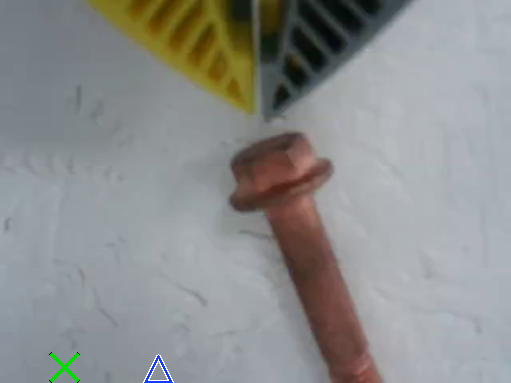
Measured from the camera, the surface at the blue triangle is 0.140 meters away.
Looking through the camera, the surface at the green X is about 0.139 meters away.
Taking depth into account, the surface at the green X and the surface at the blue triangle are 0.036 meters apart.
